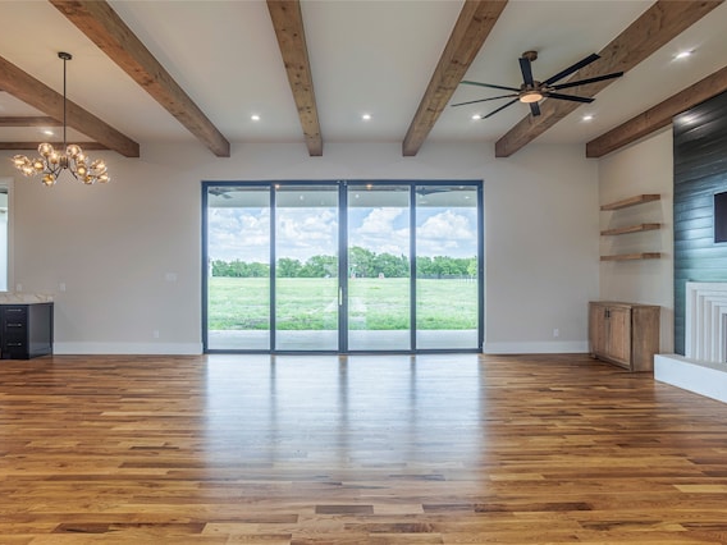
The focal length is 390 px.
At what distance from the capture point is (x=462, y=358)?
19.2 feet

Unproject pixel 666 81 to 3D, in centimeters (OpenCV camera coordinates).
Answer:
(327, -207, 431)

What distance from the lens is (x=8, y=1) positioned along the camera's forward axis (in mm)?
2884

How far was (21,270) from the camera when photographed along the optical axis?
6.04 metres

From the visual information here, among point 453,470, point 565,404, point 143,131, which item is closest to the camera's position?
point 453,470

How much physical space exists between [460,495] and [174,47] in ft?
14.0

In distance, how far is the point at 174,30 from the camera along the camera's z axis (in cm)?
330

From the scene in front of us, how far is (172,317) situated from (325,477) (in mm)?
4674

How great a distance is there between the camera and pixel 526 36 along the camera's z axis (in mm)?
3468

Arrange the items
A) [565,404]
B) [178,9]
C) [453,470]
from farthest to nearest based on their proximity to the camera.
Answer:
[565,404] > [178,9] > [453,470]

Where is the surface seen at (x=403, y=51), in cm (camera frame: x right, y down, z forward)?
(37, -208, 369)

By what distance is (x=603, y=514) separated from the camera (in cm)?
209

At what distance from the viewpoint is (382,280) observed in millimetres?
6299

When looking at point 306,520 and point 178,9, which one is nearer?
point 306,520

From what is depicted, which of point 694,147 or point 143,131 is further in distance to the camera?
point 143,131

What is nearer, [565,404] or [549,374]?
[565,404]

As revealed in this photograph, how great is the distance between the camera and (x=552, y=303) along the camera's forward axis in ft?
20.7

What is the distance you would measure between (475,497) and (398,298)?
416cm

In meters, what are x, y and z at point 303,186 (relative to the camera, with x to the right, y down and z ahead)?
(-0.97, -1.39, 6.26)

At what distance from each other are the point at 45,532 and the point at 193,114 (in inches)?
168

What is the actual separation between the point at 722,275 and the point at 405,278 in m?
3.78

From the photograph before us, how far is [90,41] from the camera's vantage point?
339 centimetres

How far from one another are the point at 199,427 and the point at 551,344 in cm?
533
